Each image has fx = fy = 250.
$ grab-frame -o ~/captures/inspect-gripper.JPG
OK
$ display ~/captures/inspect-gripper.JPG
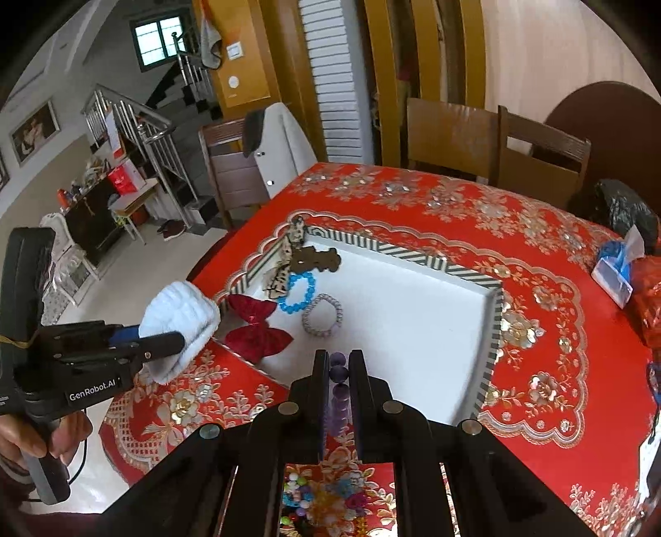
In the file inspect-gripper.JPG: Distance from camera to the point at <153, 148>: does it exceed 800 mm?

Yes

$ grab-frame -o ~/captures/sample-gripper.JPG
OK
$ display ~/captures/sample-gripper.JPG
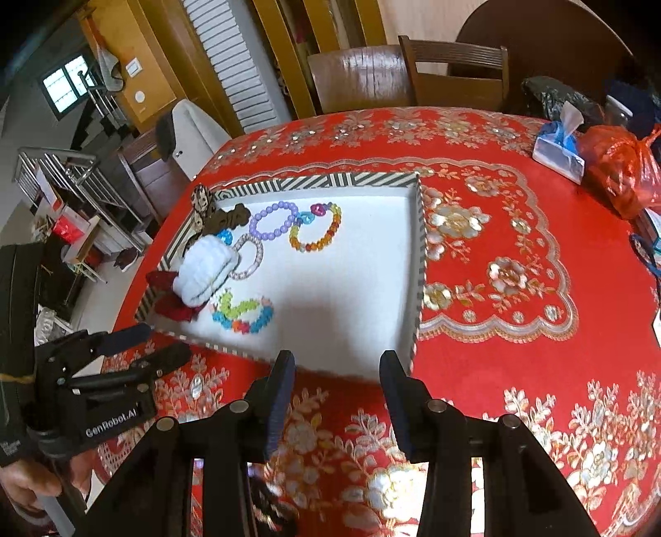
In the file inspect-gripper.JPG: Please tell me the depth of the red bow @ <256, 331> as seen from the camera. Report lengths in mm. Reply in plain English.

The depth is 292 mm.

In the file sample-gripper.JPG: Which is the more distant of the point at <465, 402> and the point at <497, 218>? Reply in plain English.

The point at <497, 218>.

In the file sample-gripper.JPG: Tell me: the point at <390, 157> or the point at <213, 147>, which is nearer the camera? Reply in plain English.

It looks like the point at <390, 157> is nearer.

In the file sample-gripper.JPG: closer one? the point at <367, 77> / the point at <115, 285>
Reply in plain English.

The point at <367, 77>.

